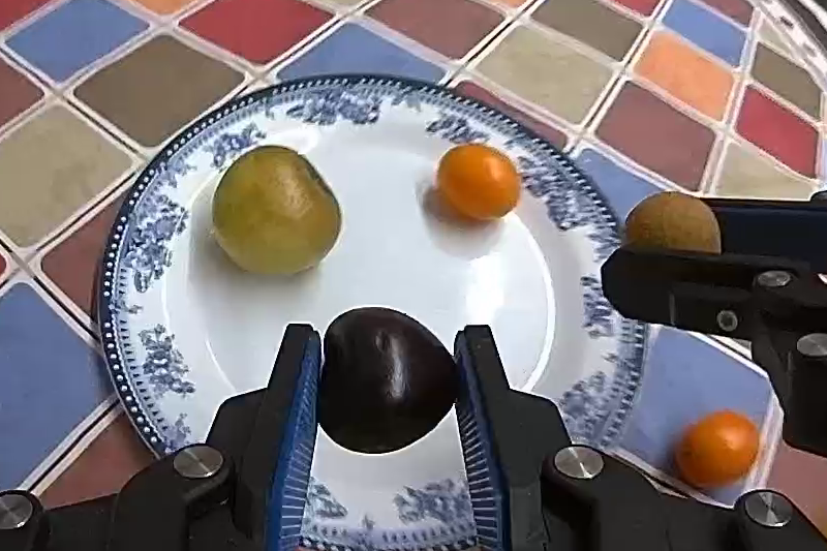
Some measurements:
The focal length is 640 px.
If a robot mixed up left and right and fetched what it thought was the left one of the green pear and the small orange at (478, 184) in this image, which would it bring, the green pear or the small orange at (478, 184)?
the small orange
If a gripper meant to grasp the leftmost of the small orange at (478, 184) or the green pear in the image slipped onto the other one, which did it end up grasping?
the small orange
